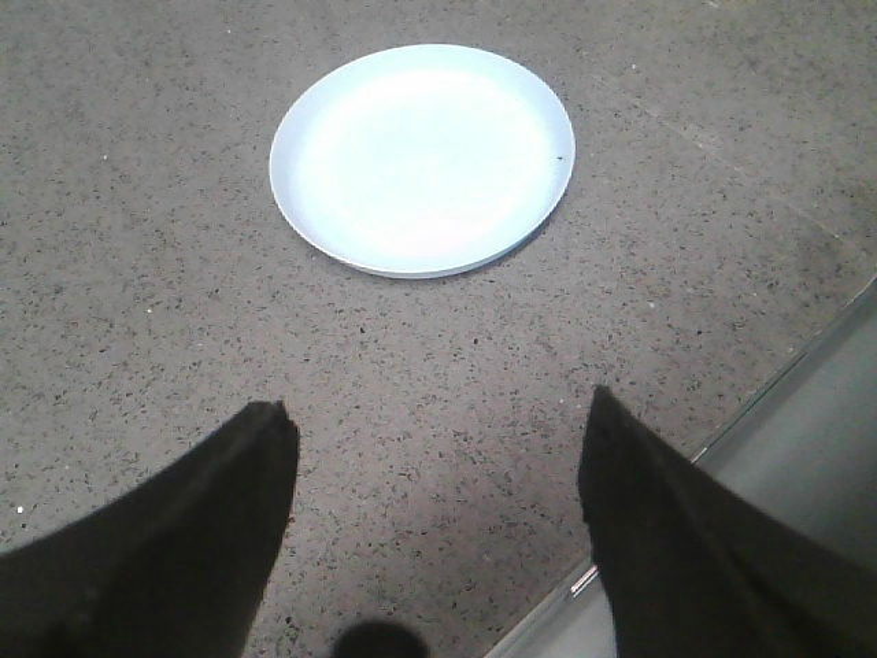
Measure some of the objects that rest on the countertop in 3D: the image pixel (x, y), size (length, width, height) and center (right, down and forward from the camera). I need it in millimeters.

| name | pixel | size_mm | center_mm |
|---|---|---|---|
| white plate | [411, 161] | [175, 173, 17] | [-11, -106, 410] |

